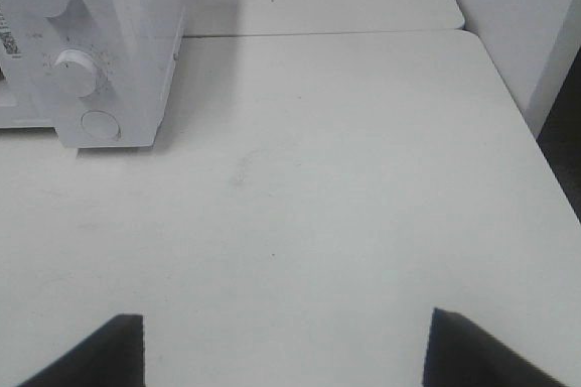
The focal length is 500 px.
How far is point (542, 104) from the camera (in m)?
0.570
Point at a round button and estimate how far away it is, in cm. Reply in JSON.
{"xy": [76, 72], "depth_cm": 43.6}
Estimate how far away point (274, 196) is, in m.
0.491
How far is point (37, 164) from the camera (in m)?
0.529
